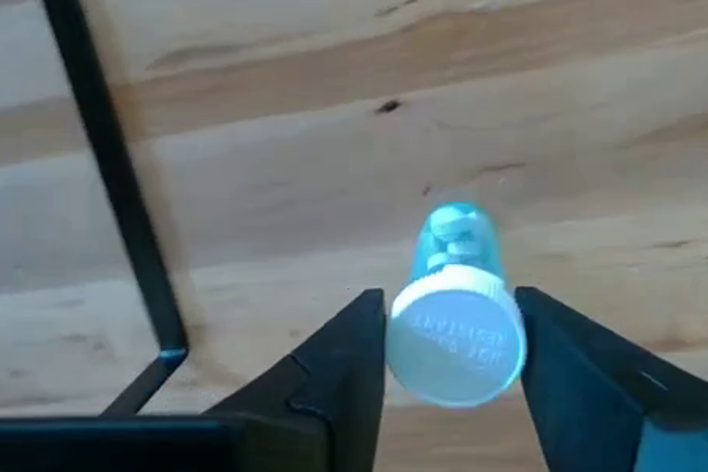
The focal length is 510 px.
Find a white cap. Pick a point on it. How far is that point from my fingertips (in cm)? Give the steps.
Where the fingertips would meet: at (459, 308), depth ≈ 10.9 cm
White cap: at (457, 331), depth ≈ 9.2 cm
Forward = object depth - fingertip depth = 9.2 - 10.9 = -1.7 cm
Right of the fingertips ≈ -0.2 cm
Down from the fingertips ≈ 0.1 cm
Total distance = √(forward² + right² + down²) = √((-1.7)² + (-0.2)² + 0.1²) = 1.7 cm
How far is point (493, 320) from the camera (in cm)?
9.1
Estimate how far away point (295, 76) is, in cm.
14.4
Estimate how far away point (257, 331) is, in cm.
17.3
